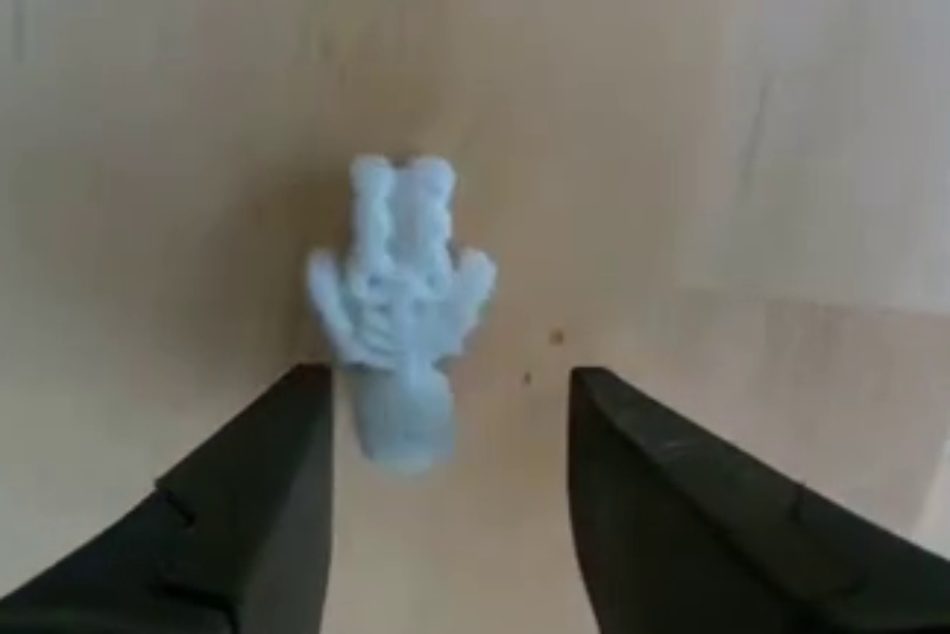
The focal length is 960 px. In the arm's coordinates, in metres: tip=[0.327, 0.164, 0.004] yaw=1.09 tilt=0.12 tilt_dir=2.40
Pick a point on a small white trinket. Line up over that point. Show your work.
Small white trinket: pixel (397, 312)
Where the gripper would land: (469, 421)
Offset right in the image ≈ -0.008 m
Offset up in the image ≈ 0.014 m
Image right, in the arm's axes = (cos(yaw), sin(yaw)) = (cos(1.09), sin(1.09)) = (0.462, 0.887)
Image up, in the arm's axes = (-sin(yaw), cos(yaw)) = (-0.887, 0.462)
Move = offset right × image right + offset up × image up = -0.008 × (0.462, 0.887) + 0.014 × (-0.887, 0.462) = (-0.016, -0.001) m
Target = tip + move = (0.327, 0.164) + (-0.016, -0.001) = (0.311, 0.163) m
Distance to move = √((-0.016)² + (-0.001)²) = 0.016 m
Lined up before moving (within 0.02 m)? 0.016 < 0.02, so yes
